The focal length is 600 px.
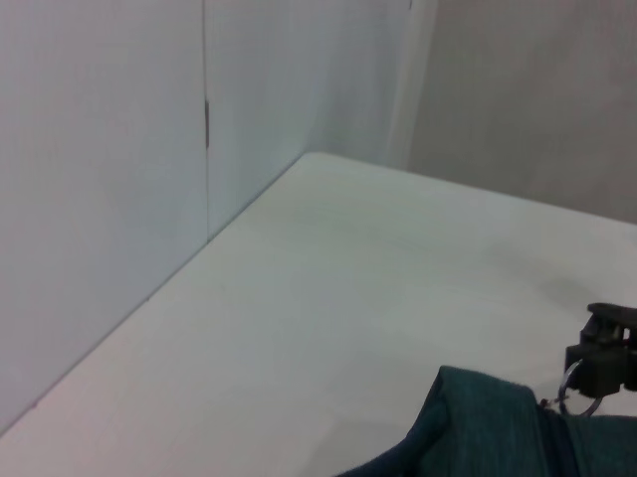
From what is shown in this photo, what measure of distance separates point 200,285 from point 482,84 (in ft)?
3.465

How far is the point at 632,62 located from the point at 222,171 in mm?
1097

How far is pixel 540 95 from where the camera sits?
1.361 m

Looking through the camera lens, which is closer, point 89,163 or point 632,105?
point 89,163

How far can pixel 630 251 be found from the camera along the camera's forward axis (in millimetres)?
656

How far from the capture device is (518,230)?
67.2 centimetres

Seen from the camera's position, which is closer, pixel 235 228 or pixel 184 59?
pixel 184 59

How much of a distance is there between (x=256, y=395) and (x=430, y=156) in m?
1.159

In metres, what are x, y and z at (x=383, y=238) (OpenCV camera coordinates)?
(0.075, -0.004, 0.633)

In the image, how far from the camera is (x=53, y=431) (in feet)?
1.296

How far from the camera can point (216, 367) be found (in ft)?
1.501

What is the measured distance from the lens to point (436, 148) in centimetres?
148.7

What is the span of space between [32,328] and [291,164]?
0.415 metres

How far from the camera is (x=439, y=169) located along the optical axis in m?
1.512

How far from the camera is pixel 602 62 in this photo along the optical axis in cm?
130.4

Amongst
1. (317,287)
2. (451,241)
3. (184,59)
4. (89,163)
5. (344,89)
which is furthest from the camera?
(344,89)

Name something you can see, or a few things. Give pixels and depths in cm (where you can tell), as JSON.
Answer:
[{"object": "table", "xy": [328, 297], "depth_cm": 54.1}, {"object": "silver ring", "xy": [577, 393]}]

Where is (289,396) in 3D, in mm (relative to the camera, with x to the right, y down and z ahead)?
(-17, 113, 443)
